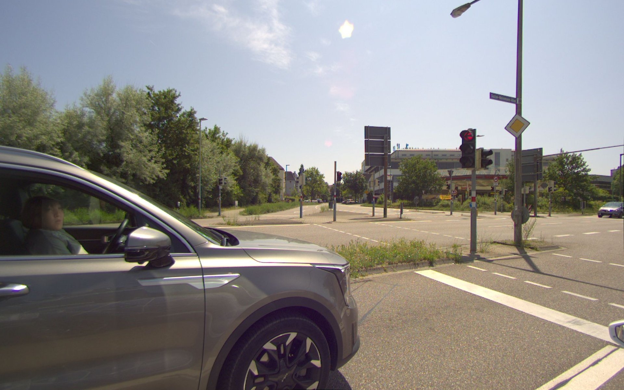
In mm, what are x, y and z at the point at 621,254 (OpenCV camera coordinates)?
(8638, 1544, 8986)

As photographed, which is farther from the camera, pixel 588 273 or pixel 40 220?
pixel 588 273

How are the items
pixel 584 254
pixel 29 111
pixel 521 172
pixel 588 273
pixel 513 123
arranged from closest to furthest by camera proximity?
pixel 588 273
pixel 584 254
pixel 513 123
pixel 29 111
pixel 521 172

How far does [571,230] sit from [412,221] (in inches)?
292

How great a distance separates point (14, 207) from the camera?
7.38 feet

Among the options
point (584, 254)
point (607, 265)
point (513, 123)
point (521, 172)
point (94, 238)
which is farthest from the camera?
point (521, 172)

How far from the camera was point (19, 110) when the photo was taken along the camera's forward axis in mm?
16400

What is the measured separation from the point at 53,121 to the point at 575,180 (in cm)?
6355

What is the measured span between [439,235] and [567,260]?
15.7ft

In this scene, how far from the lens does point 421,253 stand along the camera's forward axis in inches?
299

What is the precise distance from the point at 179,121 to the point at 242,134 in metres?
19.6

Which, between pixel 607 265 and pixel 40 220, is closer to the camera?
pixel 40 220

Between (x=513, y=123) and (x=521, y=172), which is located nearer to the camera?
(x=513, y=123)

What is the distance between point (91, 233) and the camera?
9.44 feet

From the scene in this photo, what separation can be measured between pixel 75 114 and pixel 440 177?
57.7 metres

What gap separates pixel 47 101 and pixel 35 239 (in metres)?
23.1

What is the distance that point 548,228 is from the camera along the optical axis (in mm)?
16339

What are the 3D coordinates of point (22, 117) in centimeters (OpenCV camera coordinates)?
(-1560, -412, 1711)

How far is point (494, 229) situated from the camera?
589 inches

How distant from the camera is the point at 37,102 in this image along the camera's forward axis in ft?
57.1

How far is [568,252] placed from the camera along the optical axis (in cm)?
912

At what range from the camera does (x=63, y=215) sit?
8.19 ft

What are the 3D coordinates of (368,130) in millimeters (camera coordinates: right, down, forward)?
(4135, -4910, 24509)
